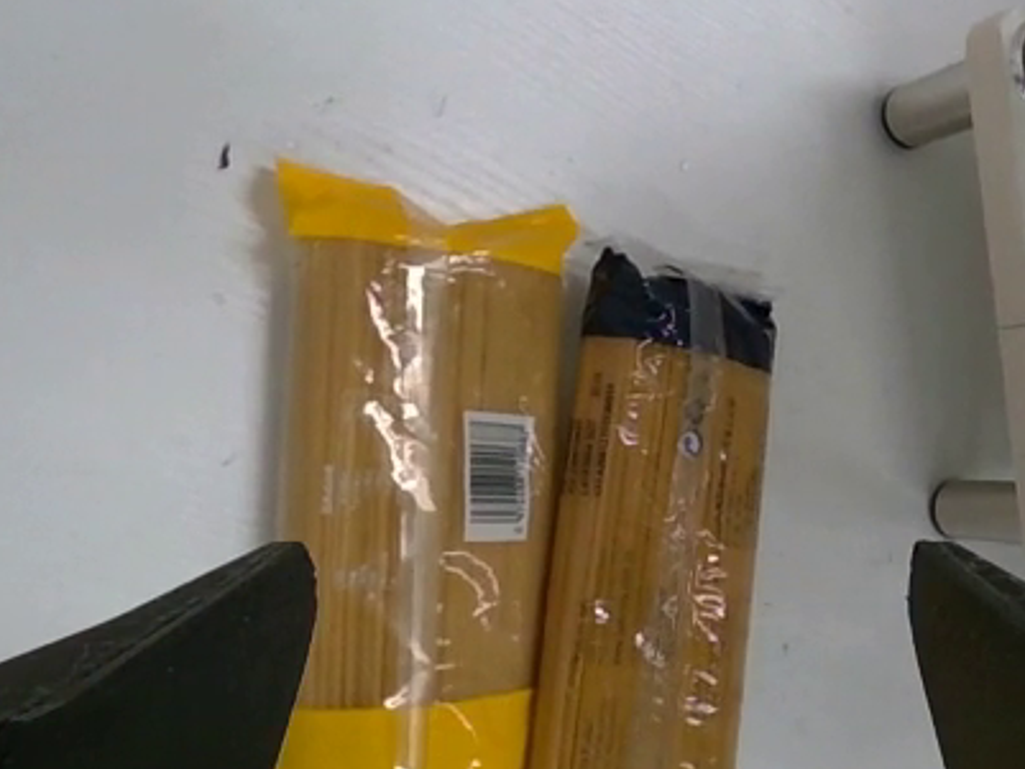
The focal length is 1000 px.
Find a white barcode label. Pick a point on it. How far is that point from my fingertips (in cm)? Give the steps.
Where the fingertips would meet: at (604, 563), depth ≈ 14.9 cm
White barcode label: at (497, 438), depth ≈ 29.5 cm
Ahead = object depth - fingertip depth = 29.5 - 14.9 = 14.6 cm
Right of the fingertips ≈ -3.7 cm
Down from the fingertips ≈ -2.1 cm
Total distance = √(ahead² + right² + down²) = √(14.6² + (-3.7)² + (-2.1)²) = 15.2 cm
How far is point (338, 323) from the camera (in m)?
0.273
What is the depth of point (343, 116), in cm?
29.6
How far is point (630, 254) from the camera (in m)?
0.341
